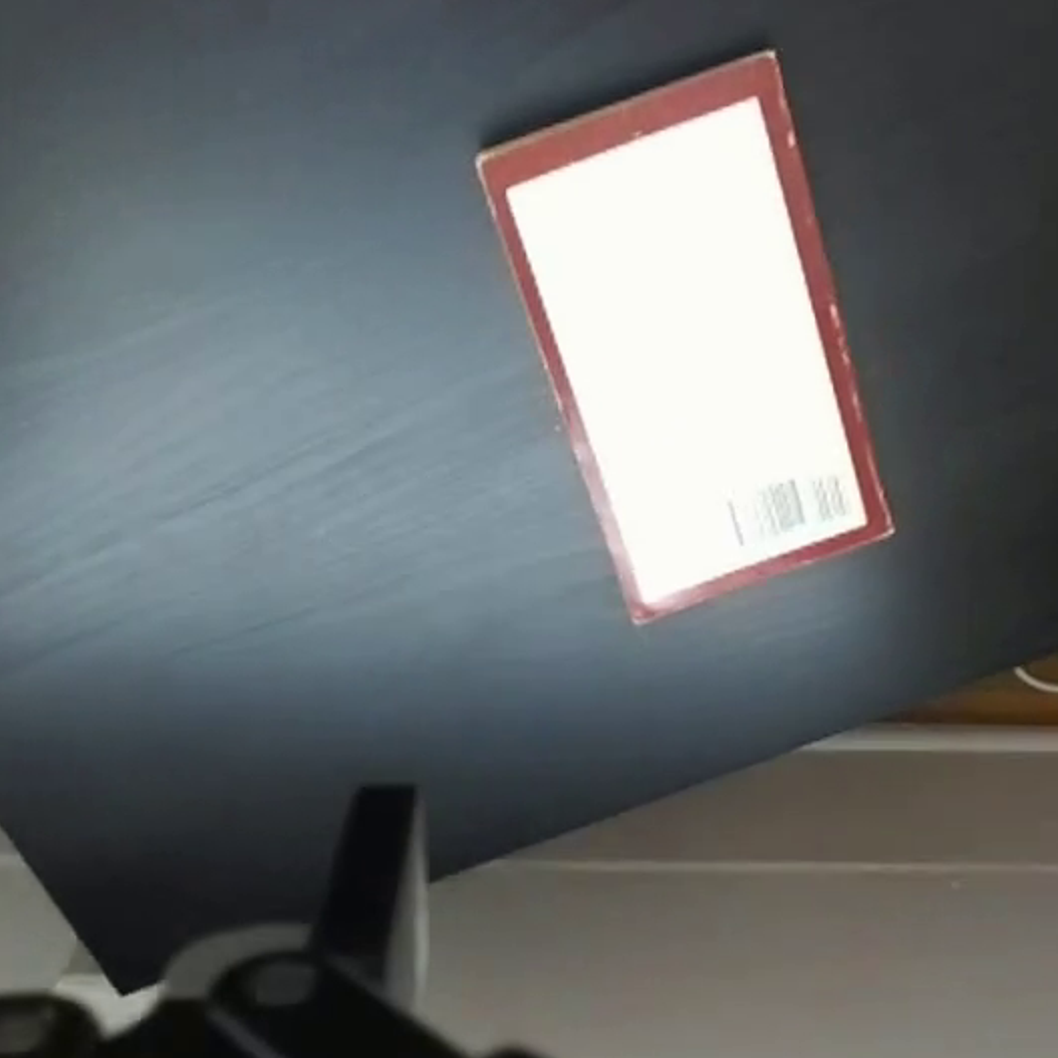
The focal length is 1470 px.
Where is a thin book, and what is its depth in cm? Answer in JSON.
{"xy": [687, 344], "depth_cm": 54.9}
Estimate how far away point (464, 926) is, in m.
0.903
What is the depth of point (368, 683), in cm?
61.5
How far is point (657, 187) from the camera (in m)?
0.523
